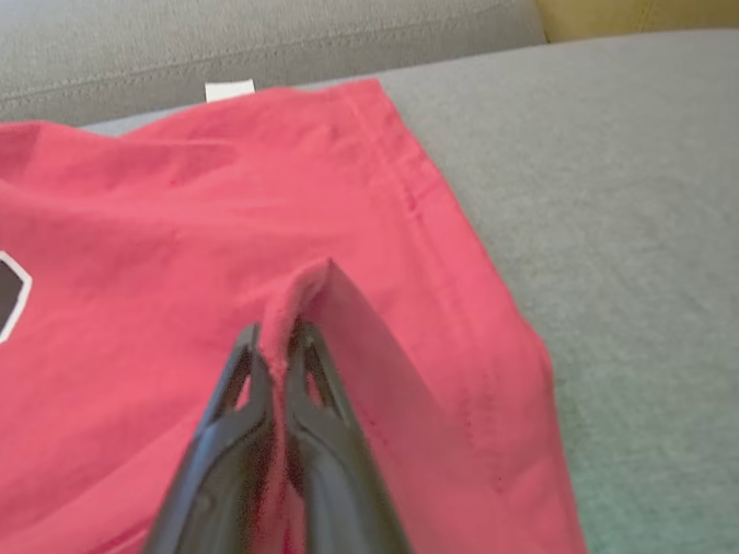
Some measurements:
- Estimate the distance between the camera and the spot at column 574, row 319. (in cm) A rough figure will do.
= 16
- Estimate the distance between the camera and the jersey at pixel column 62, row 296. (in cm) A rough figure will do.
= 15
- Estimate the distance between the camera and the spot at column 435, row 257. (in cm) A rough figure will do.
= 16
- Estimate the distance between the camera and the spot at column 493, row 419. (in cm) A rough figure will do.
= 12
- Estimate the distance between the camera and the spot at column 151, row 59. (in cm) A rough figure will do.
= 38
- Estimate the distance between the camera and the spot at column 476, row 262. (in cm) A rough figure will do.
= 16
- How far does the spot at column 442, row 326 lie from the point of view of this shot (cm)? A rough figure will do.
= 14
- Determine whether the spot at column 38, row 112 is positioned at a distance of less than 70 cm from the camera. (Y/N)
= Y.
